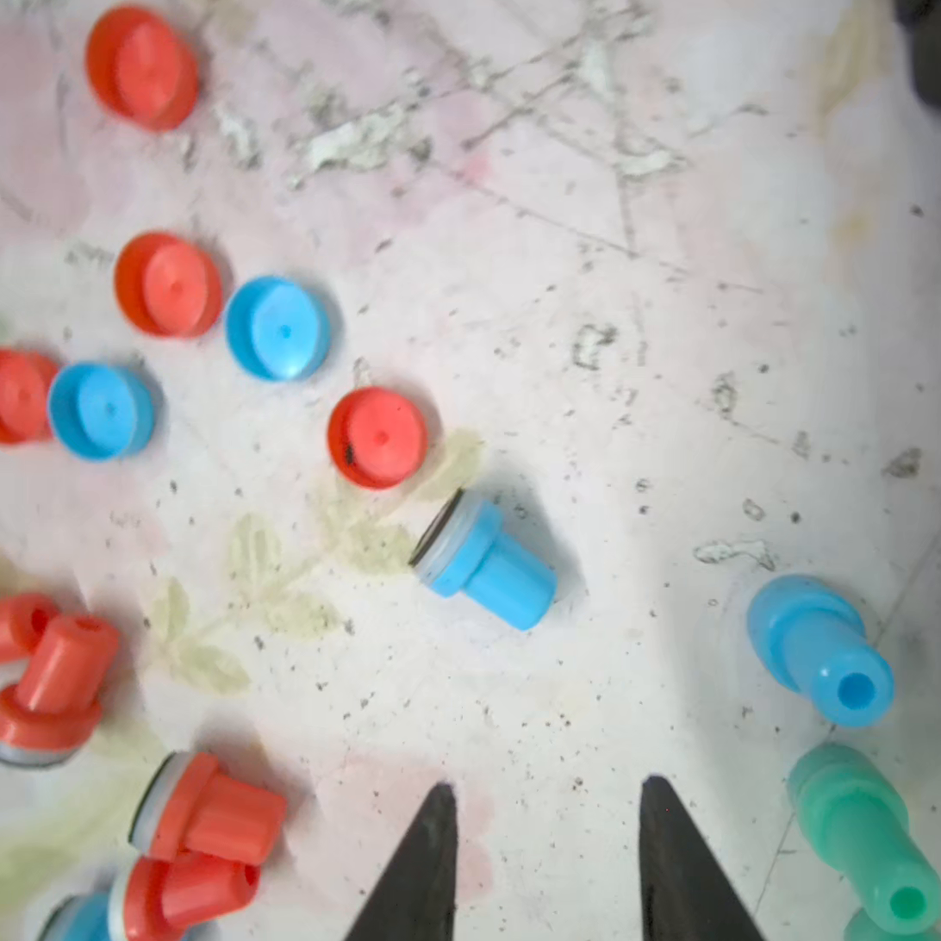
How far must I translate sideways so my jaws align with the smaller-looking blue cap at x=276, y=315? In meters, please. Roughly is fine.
Left 0.07 metres
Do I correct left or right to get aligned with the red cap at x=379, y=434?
Left
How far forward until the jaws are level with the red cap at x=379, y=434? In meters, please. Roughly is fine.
0.09 metres
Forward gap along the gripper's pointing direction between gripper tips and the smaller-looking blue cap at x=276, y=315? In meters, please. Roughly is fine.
0.10 metres
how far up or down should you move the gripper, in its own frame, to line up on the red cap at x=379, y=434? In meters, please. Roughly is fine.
Up 0.03 metres
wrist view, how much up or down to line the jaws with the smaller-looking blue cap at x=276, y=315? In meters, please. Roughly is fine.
Up 0.06 metres
